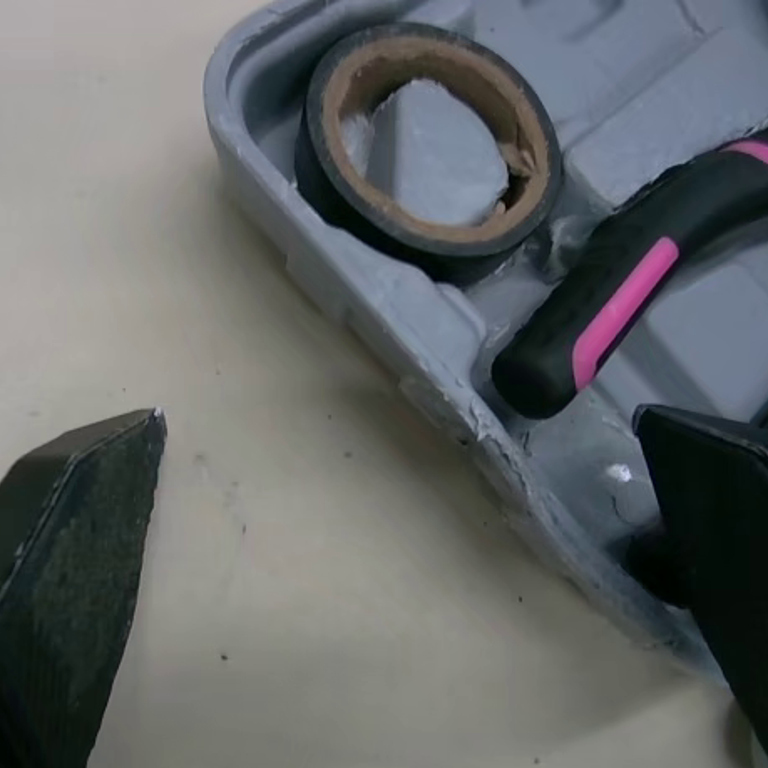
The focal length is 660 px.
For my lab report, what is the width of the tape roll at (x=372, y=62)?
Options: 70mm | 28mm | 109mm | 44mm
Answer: 44mm
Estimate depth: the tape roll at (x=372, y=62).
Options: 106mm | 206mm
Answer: 106mm
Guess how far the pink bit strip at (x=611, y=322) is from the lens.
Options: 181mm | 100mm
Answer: 100mm
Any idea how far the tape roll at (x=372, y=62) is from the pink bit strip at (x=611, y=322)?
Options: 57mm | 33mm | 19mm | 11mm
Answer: 57mm
